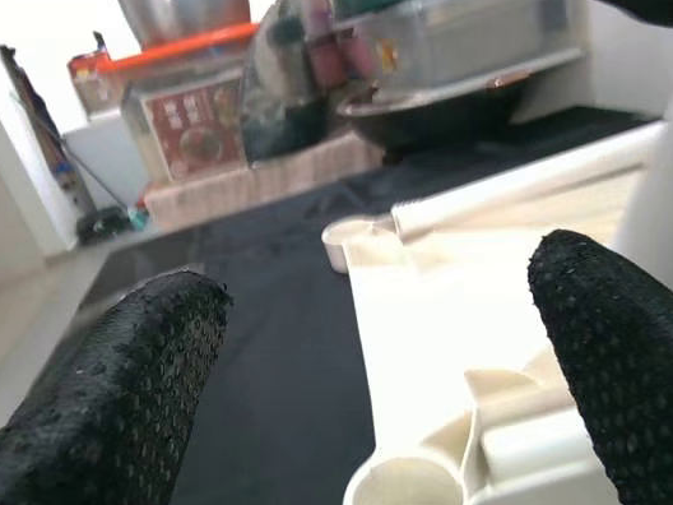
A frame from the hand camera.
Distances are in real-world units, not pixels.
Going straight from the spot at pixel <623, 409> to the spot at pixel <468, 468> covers 0.184 m.
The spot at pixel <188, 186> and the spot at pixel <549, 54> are 0.732 m apart.
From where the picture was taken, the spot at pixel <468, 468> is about 0.237 m away.
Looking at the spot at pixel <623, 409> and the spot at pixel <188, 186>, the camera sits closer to the spot at pixel <623, 409>.
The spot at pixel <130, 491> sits 0.064 m from the camera.
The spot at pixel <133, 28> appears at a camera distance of 1.088 m.
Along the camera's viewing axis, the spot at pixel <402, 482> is 0.244 m out.
